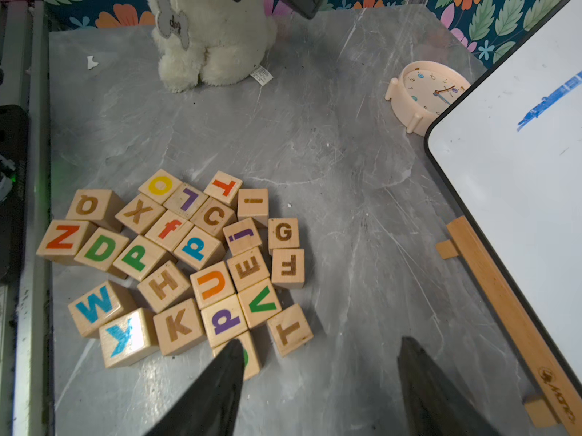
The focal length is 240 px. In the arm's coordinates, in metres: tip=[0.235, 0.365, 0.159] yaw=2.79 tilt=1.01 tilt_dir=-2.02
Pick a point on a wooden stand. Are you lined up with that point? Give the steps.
Wooden stand: at (563, 400)
Where the gripper would land, going straight down: (288, 362)
Offset right in the picture ~ 0.211 m
Offset up in the picture ~ -0.023 m
Picture right, in the arm's axes = (cos(yaw), sin(yaw)) = (cos(2.79), sin(2.79)) = (-0.939, 0.344)
Picture up, in the arm's axes = (-sin(yaw), cos(yaw)) = (-0.344, -0.939)
Move = offset right * picture right + offset up * picture up = 0.211 * (-0.939, 0.344) + (-0.023) * (-0.344, -0.939) = (-0.190, 0.094) m
New position = tip + move = (0.235, 0.365) + (-0.190, 0.094) = (0.045, 0.459) m
Distance to move = sqrt((-0.190)**2 + 0.094**2) = 0.212 m
Lined up (within 0.02 m)? 0.212 >= 0.02, so no
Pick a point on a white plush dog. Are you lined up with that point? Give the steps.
White plush dog: at (231, 31)
Where the gripper would land, going straight down: (288, 362)
Offset right in the picture ~ -0.095 m
Offset up in the picture ~ 0.325 m
Picture right, in the arm's axes = (cos(yaw), sin(yaw)) = (cos(2.79), sin(2.79)) = (-0.939, 0.344)
Picture up, in the arm's axes = (-sin(yaw), cos(yaw)) = (-0.344, -0.939)
Move = offset right * picture right + offset up * picture up = -0.095 * (-0.939, 0.344) + 0.325 * (-0.344, -0.939) = (-0.023, -0.338) m
New position = tip + move = (0.235, 0.365) + (-0.023, -0.338) = (0.212, 0.027) m
Distance to move = sqrt((-0.023)**2 + (-0.338)**2) = 0.339 m
Lined up (within 0.02 m)? 0.339 >= 0.02, so no
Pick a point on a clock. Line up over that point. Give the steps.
Clock: at (428, 87)
Where the gripper would land, going straight down: (288, 362)
Offset right in the picture ~ 0.194 m
Offset up in the picture ~ 0.353 m
Picture right, in the arm's axes = (cos(yaw), sin(yaw)) = (cos(2.79), sin(2.79)) = (-0.939, 0.344)
Picture up, in the arm's axes = (-sin(yaw), cos(yaw)) = (-0.344, -0.939)
Move = offset right * picture right + offset up * picture up = 0.194 * (-0.939, 0.344) + 0.353 * (-0.344, -0.939) = (-0.304, -0.265) m
New position = tip + move = (0.235, 0.365) + (-0.304, -0.265) = (-0.069, 0.100) m
Distance to move = sqrt((-0.304)**2 + (-0.265)**2) = 0.403 m
Lined up before moving (within 0.02 m)? 0.403 >= 0.02, so no
